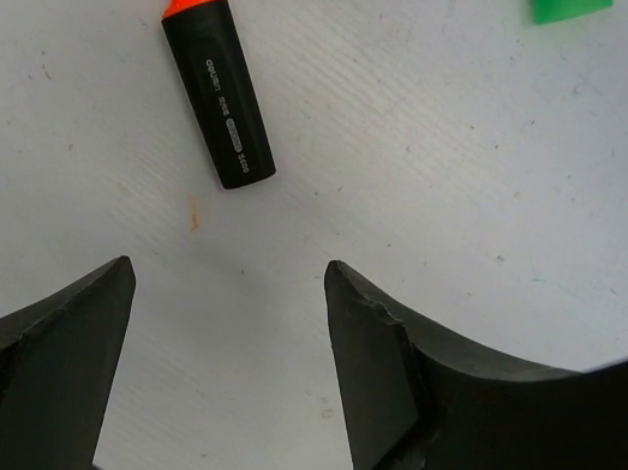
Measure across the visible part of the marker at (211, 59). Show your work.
Physical size ≈ 2.7 cm
Opposite edges: (177, 70), (242, 51)
Size in pixels = sqrt((242 - 177)^2 + (70 - 51)^2) = 68 px
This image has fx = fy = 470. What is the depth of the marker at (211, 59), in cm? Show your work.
Depth = focal length * physical size / size in pixels = 470 * 2.7 / 68 = 18.7 cm
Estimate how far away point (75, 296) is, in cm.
10.8
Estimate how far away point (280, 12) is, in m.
0.19
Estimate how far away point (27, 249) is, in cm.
22.2
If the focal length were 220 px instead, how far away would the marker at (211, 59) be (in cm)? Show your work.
Depth = focal length * physical size / size in pixels = 220 * 2.7 / 68 = 8.7 cm
